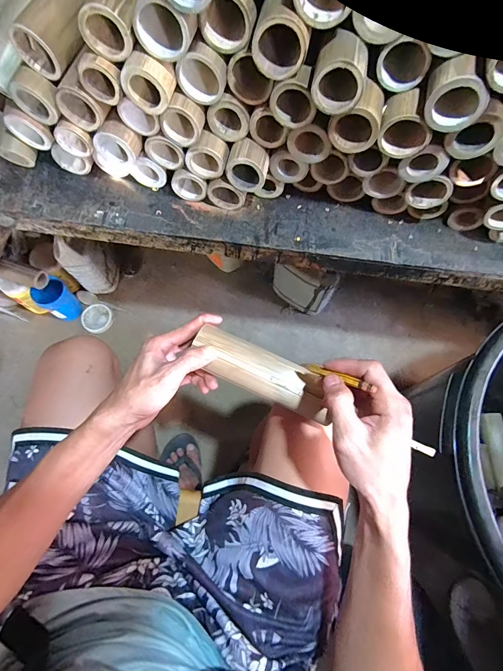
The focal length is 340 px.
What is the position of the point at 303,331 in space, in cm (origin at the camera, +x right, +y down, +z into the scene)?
(15.8, -1.3, 102.1)

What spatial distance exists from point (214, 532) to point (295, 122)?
0.516 meters

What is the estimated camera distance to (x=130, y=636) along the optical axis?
0.339 meters

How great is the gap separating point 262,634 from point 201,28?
0.629m

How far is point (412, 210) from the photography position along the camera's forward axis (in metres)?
0.512

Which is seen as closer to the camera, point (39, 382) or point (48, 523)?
point (48, 523)

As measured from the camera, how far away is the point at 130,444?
0.583 m

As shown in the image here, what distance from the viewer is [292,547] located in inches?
14.73

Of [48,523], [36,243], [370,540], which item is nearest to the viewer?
[370,540]

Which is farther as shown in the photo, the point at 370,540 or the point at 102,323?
the point at 102,323

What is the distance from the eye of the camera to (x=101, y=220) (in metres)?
0.513

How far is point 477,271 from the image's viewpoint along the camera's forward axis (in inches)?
19.84

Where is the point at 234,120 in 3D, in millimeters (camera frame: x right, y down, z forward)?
(-23, -282, 440)

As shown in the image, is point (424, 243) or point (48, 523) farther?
point (424, 243)

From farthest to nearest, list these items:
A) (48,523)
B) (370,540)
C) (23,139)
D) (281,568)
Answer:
(23,139) → (281,568) → (48,523) → (370,540)

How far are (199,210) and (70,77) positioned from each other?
0.215m

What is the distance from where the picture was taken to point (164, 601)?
0.386 metres

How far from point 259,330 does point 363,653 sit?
2.591 feet

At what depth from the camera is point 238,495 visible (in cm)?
44.2

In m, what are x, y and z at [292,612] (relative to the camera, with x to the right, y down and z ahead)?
(0.044, 0.296, 0.359)

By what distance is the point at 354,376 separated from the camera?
0.310 meters

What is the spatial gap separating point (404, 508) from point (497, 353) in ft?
0.921

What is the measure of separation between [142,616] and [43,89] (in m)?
0.625
